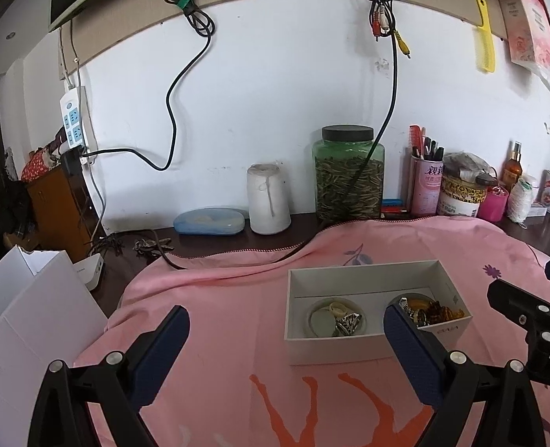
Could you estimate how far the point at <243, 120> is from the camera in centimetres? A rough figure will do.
40

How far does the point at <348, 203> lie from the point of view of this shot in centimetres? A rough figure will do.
38

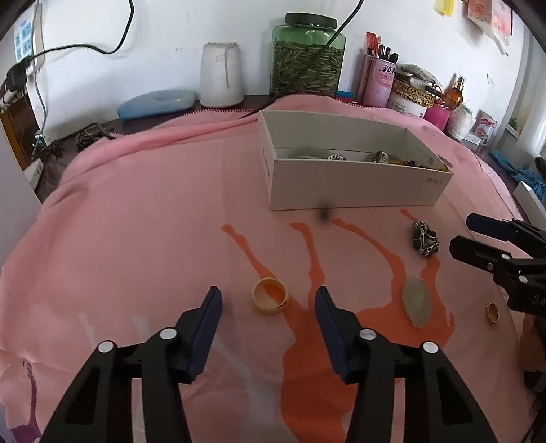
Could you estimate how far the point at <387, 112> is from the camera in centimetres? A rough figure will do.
35

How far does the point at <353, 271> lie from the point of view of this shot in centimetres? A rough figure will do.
14

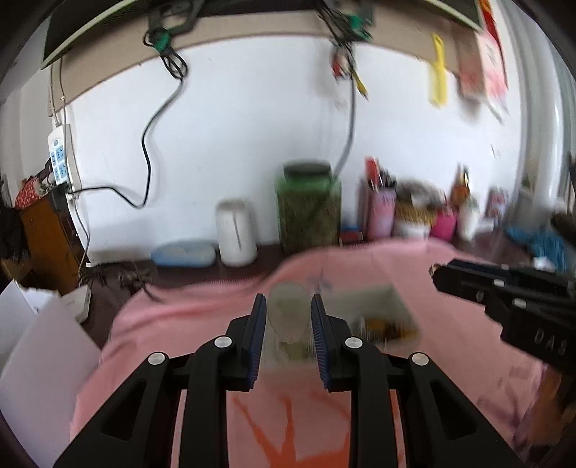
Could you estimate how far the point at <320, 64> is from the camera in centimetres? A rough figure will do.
31

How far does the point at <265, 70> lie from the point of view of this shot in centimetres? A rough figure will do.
31

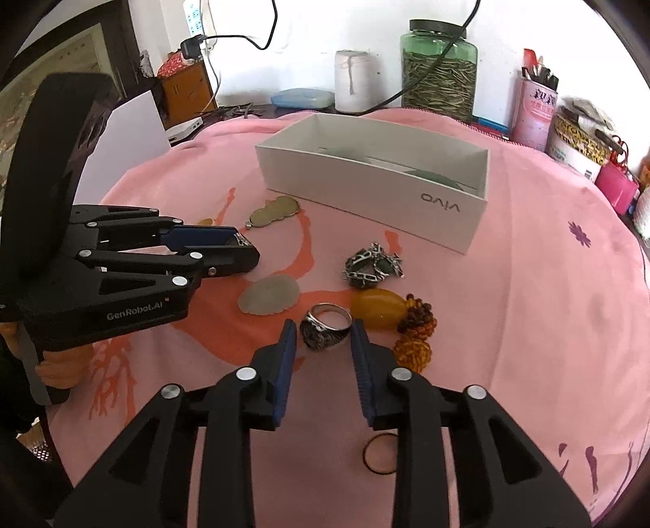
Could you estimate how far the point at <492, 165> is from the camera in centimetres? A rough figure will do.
22

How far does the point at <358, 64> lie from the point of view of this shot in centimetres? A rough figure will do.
30

